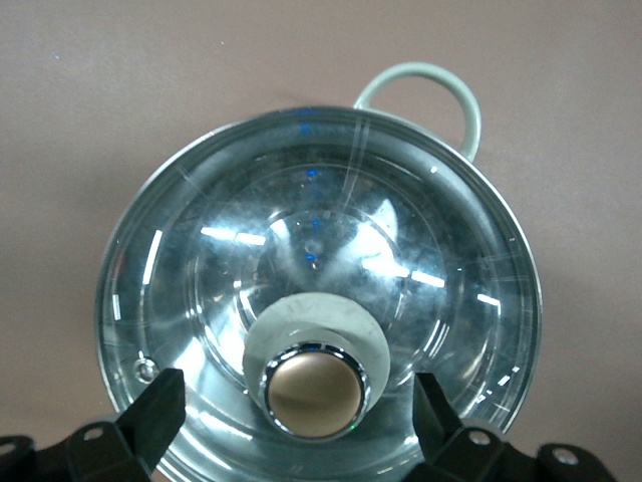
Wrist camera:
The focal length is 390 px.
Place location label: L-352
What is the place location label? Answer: The place location label is L-352.
What's the camera's distance to the copper-coloured knob at 313,390? (Unit: inches) Just the number. Answer: 5.7
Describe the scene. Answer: A round pot with a clear glass lid sits on a plain brownish surface, seen from above. The lid has a shiny knob and reflects several bright lights, and a pale green loop handle sticks out at the top right. Two black gripper jaws reach in from the bottom corners.
What's the length of the vector from the copper-coloured knob at 313,390 to pixel 377,129? (Unit: inches) Just the number. Answer: 5.0
Pixel 377,441 — depth? (Unit: inches) Just the number. Answer: 8.8
Along the viewing direction, how far away is pixel 79,154? (Unit: inches) Just the number. Answer: 12.7
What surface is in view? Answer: It is a plain, smooth, brownish surface.
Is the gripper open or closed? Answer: The gripper is open, with its two jaws well apart.
